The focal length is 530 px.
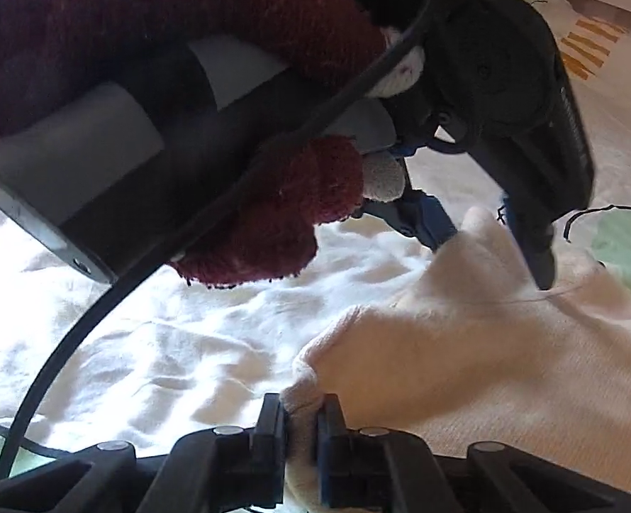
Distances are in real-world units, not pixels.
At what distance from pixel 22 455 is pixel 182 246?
4.56 inches

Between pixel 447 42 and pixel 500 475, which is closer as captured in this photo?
pixel 500 475

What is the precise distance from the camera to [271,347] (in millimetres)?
231

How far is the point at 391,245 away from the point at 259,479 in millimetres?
236

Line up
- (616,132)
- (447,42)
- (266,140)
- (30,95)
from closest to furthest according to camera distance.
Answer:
(30,95), (266,140), (447,42), (616,132)

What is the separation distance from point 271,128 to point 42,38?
5.8 centimetres

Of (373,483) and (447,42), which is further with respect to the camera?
(447,42)

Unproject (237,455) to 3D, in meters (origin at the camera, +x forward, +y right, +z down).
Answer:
(0.094, -0.015, 0.038)

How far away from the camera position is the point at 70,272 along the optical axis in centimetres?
25.0

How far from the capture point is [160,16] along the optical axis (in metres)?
0.105

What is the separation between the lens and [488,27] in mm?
143

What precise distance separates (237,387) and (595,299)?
0.609ft

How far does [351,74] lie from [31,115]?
0.078 metres

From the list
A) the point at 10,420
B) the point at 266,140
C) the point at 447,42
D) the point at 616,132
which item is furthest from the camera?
the point at 616,132

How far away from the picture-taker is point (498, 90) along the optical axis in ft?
0.502

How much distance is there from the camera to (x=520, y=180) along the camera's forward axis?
0.600 feet

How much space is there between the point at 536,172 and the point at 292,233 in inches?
4.04

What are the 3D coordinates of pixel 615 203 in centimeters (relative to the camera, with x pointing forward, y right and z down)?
(45.1, 28.8, -5.4)

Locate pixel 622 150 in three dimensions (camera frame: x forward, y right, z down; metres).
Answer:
(0.580, 0.388, -0.139)

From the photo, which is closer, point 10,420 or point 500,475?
point 500,475

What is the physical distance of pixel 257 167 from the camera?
120 millimetres

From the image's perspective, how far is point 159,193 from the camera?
0.111 metres

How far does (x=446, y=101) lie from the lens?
6.48 inches
